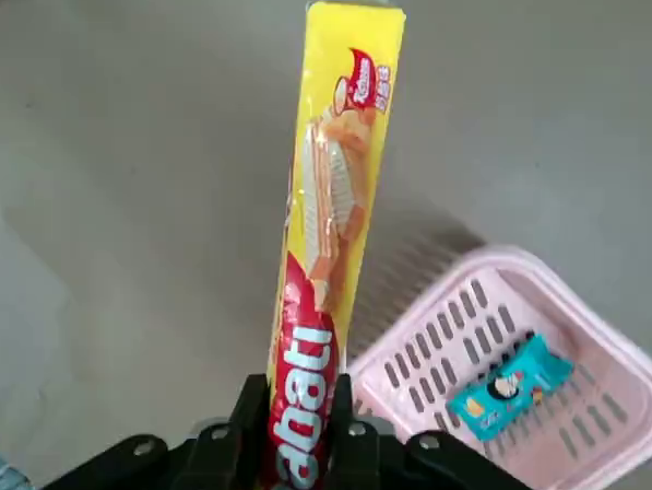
The yellow snack at (334, 197) is how far from the camera?
(A) 108mm
(B) 49mm
(C) 22mm
-> (A) 108mm
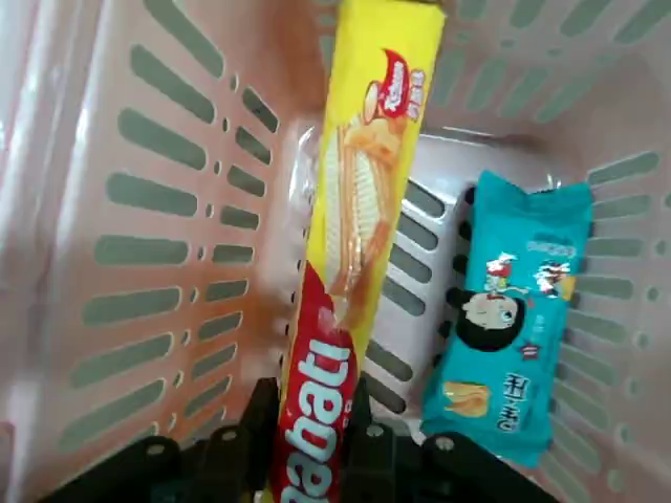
The teal packet at (514, 335) is how far from the camera?
(A) 185mm
(B) 96mm
-> (A) 185mm
